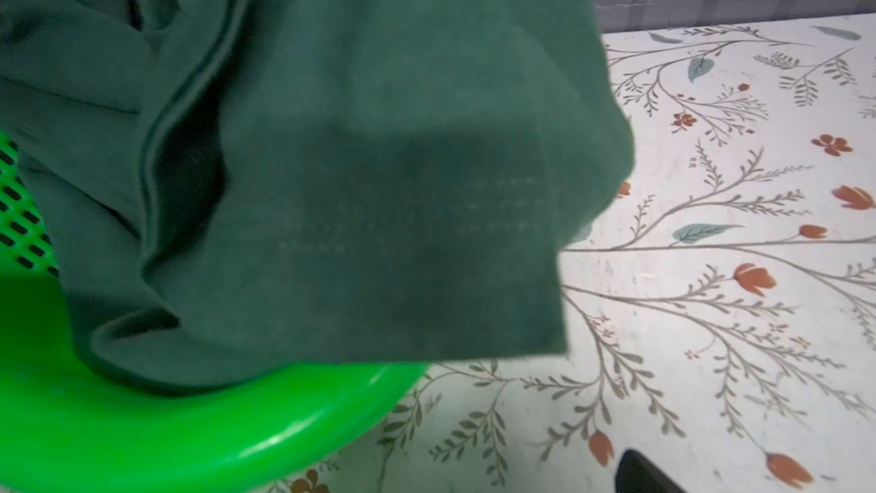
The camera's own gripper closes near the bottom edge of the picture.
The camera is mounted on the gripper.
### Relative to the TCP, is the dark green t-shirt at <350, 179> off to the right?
Nope

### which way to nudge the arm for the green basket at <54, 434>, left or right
Left

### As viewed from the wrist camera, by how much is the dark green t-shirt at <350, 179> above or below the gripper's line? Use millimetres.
Up: 70mm

